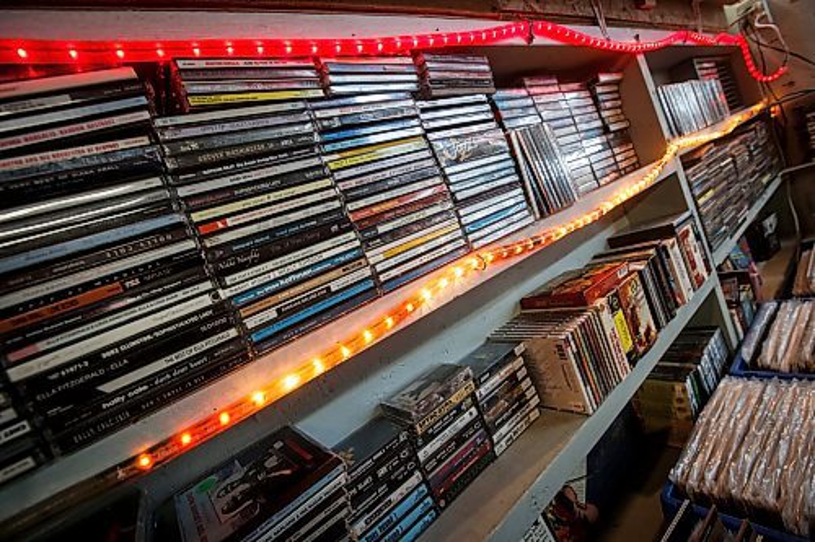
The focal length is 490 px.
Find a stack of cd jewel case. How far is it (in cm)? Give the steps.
Position in the image: (266, 218)
Opposite edges: (214, 111), (321, 323)
Size in pixels = √((321 − 214)² + (323 − 111)²) = 237 px
Real size ≈ 21.0 cm
Depth = focal length × real size / size in pixels = 490 × 21.0 / 237 = 43.4 cm
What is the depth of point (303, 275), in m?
0.44
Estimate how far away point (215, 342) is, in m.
0.38
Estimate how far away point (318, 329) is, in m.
0.44
